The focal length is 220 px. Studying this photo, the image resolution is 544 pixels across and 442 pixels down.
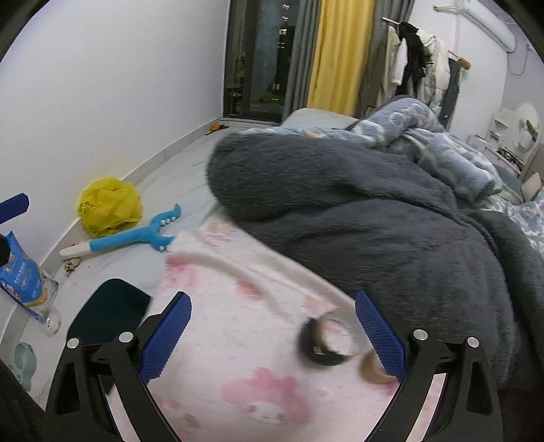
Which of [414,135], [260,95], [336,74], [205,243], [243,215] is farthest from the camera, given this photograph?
[260,95]

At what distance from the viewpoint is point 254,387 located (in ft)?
0.43

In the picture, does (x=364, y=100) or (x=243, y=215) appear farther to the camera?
(x=364, y=100)

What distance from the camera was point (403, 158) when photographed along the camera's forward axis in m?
0.33

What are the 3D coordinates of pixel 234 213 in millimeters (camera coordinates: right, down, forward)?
(-49, -10, 274)

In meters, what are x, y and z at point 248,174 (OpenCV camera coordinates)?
(-0.025, -0.051, 0.232)

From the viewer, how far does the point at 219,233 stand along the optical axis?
271mm

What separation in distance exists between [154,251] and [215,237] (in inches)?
26.15

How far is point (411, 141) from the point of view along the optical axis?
41.4cm

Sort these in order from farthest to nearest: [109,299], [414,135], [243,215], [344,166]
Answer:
[414,135] → [109,299] → [243,215] → [344,166]

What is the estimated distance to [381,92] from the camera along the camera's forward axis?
125.4cm

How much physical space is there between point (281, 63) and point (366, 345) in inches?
93.51

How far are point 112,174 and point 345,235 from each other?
1234 mm

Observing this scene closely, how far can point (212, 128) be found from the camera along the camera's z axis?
6.394 feet

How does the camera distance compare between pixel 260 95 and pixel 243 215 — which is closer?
pixel 243 215

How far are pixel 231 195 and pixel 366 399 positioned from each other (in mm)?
264

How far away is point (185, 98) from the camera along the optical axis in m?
1.41

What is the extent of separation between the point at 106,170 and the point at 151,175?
37.7 centimetres

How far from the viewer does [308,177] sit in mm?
216

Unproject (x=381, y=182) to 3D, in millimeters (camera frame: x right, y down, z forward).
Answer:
(134, -48, 238)

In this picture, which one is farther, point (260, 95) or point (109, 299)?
point (260, 95)

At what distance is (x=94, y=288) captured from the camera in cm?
59.4

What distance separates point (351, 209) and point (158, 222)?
87.7 centimetres
